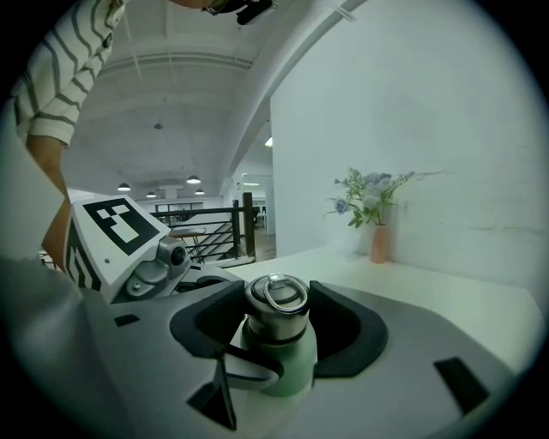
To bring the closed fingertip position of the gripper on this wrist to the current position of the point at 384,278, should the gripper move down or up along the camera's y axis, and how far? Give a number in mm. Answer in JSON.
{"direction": "down", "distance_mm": 109}

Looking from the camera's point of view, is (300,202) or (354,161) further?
(300,202)

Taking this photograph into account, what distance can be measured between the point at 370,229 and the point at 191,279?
540 millimetres

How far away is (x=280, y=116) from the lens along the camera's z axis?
924 millimetres

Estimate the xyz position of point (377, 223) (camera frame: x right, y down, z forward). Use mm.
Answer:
(338, 13, 367)

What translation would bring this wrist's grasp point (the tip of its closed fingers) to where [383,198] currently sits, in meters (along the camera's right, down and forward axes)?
(0.292, -0.109, 0.177)

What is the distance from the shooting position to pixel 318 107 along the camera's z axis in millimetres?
561

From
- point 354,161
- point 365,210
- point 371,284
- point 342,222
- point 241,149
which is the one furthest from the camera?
point 241,149

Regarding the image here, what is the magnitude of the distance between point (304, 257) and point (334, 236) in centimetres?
20.9

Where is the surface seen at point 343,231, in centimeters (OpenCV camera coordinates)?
(30.2, 5.1, 53.7)

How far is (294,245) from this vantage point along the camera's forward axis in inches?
35.40

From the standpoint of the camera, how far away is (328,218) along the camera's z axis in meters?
0.614

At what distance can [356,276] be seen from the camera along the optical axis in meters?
0.317

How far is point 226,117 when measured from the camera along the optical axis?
270.8cm

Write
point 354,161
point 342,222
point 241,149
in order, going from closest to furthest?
1. point 354,161
2. point 342,222
3. point 241,149

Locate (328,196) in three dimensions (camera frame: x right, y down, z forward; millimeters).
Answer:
(257, -112, 603)

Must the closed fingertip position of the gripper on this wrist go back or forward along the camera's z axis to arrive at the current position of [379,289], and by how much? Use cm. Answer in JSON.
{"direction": "forward", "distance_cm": 13.4}

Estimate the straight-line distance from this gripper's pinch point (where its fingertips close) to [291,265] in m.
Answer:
0.342

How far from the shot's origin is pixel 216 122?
2.802 m

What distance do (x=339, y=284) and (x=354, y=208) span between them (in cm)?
22.9

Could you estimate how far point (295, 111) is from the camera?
0.742m

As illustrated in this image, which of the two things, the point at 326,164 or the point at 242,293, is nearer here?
the point at 242,293

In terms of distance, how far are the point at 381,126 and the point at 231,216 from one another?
88.88 inches

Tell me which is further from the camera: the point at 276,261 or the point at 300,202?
the point at 300,202

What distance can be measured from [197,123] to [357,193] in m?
4.039

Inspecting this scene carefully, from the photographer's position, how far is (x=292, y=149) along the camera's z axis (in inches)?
32.69

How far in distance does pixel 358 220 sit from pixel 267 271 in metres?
0.347
